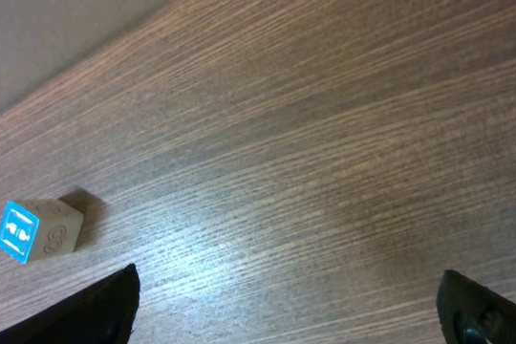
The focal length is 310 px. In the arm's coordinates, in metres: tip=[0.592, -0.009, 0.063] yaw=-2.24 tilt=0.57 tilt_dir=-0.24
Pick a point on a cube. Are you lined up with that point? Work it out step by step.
Cube: at (39, 227)
Where the gripper would land: (323, 248)
Gap right in the image ≈ -0.161 m
Gap up in the image ≈ 0.009 m
Image right, in the arm's axes = (cos(yaw), sin(yaw)) = (cos(-2.24), sin(-2.24)) = (-0.620, -0.784)
Image up, in the arm's axes = (-sin(yaw), cos(yaw)) = (0.784, -0.620)
Move = gap right × image right + gap up × image up = -0.161 × (-0.620, -0.784) + 0.009 × (0.784, -0.620) = (0.107, 0.121) m
Goal = tip + move = (0.592, -0.009) + (0.107, 0.121) = (0.699, 0.112) m
Length of the move = √(0.107² + 0.121²) = 0.162 m
Lined up (within 0.02 m)? 0.162 ≥ 0.02, so no
